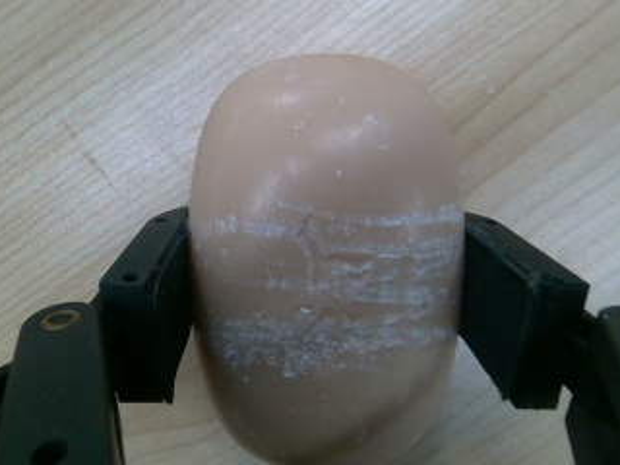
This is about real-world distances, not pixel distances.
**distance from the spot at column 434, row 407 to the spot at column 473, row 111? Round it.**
3 inches.

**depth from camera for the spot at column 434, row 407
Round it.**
3 inches.

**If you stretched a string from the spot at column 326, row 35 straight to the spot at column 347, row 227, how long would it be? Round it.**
2 inches.

